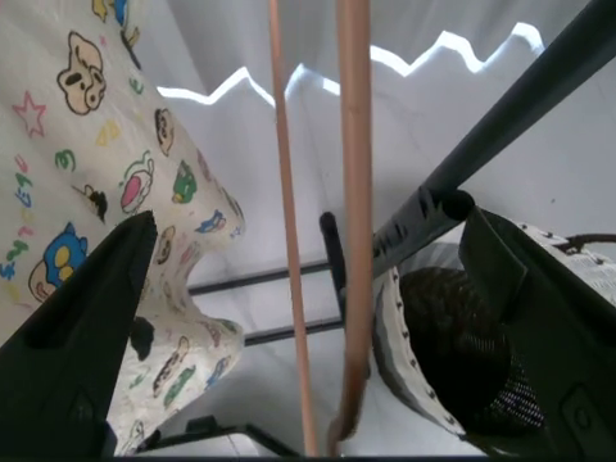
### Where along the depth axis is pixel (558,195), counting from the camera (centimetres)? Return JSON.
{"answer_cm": 112.0}

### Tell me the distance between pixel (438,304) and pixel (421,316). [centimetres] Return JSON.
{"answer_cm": 4.6}

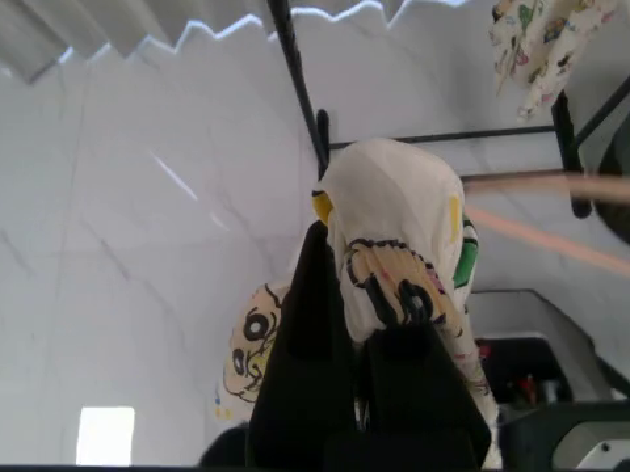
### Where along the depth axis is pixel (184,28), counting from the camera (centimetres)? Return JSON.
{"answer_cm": 142.4}

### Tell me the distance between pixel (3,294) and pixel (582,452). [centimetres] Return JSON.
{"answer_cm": 145.9}

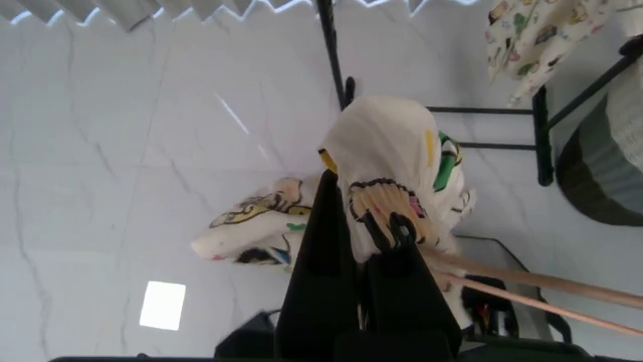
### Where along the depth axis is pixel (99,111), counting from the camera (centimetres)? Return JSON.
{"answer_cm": 137.4}

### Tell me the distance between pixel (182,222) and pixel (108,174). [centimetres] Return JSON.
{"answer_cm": 39.3}

